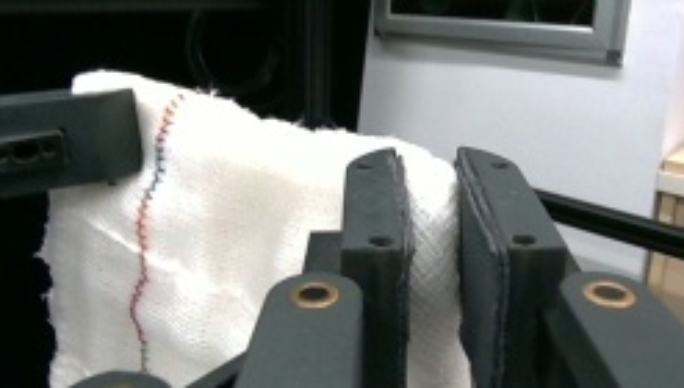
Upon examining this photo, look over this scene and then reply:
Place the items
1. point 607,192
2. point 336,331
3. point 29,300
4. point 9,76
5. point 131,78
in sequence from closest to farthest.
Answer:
1. point 336,331
2. point 131,78
3. point 9,76
4. point 607,192
5. point 29,300

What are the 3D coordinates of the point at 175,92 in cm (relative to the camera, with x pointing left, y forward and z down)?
(4.6, 16.7, -2.8)

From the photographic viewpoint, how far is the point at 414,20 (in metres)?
1.42

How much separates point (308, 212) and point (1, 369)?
1.50 metres

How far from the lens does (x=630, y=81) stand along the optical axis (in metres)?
1.13

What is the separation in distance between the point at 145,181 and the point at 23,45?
1.08m

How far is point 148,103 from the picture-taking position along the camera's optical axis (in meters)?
0.17

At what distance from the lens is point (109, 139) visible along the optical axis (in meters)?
0.16

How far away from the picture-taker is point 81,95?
0.15 m

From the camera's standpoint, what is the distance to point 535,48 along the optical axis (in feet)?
4.08

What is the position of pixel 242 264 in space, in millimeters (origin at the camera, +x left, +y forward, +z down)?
(25, 157, 18)

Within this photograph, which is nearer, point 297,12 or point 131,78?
point 131,78

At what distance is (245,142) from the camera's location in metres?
0.15

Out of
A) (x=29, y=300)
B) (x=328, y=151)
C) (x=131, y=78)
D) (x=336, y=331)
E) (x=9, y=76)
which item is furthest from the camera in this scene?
(x=29, y=300)

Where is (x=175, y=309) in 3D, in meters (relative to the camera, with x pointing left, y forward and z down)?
(0.044, 0.166, 0.031)

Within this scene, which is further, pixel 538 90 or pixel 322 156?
pixel 538 90

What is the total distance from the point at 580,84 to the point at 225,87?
0.77 metres

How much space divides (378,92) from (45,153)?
1456 millimetres

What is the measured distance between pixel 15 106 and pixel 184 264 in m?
0.06

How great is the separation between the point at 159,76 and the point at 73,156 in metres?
1.20

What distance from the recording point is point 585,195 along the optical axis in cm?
124.7

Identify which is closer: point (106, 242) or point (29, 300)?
point (106, 242)

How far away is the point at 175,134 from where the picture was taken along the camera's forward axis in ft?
0.54
